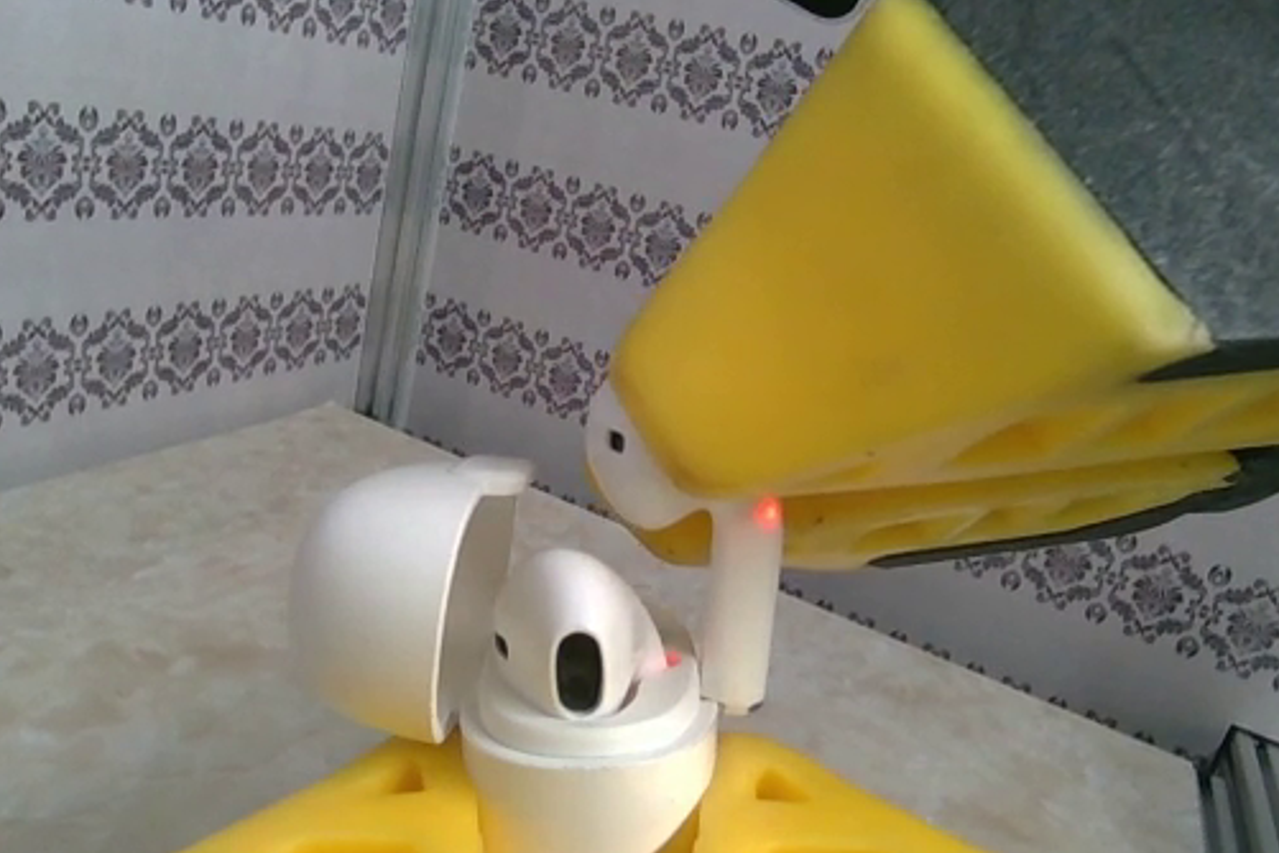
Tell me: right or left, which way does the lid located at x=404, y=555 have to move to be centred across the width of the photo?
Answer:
right
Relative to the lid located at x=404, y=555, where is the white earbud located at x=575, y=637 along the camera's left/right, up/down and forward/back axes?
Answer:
0.5 in to the right; 0.2 in down; 0.1 in back
